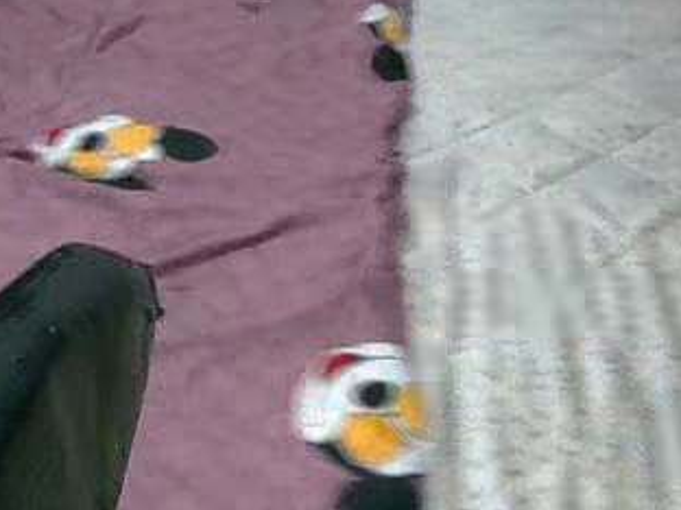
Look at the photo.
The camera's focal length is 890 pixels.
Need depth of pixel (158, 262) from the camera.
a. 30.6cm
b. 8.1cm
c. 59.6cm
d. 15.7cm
c.
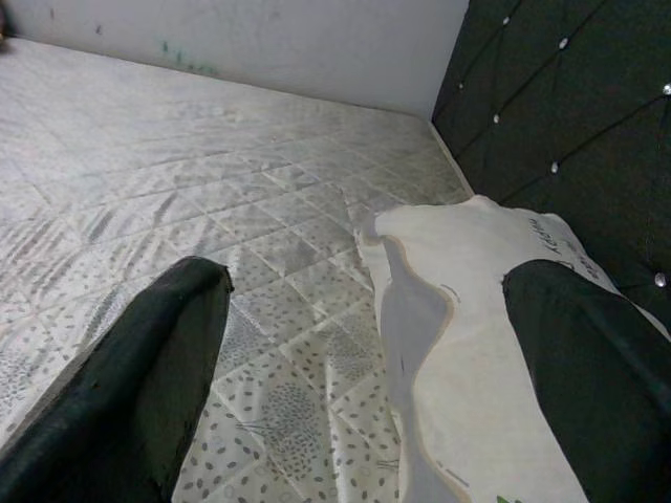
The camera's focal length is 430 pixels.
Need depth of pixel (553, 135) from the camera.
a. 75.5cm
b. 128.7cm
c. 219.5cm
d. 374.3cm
a.
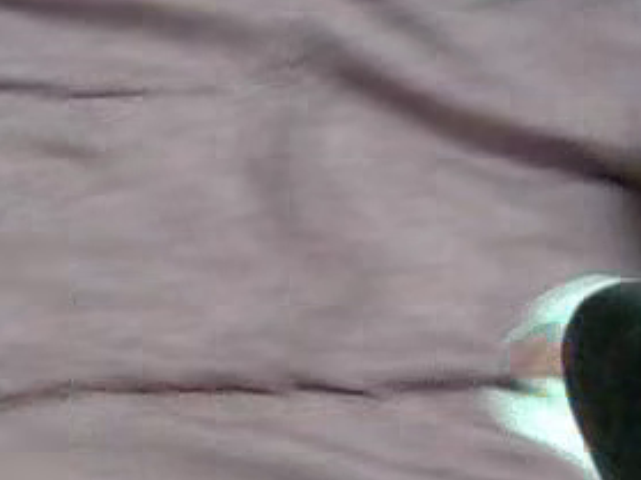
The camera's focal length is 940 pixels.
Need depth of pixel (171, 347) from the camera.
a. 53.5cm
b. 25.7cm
b.
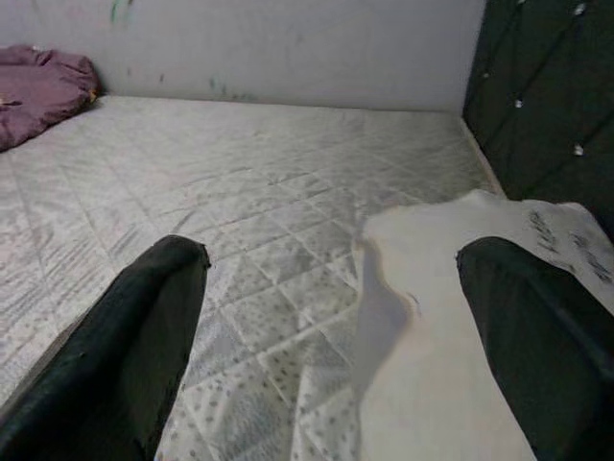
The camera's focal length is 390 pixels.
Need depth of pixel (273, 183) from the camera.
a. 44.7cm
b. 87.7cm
b.
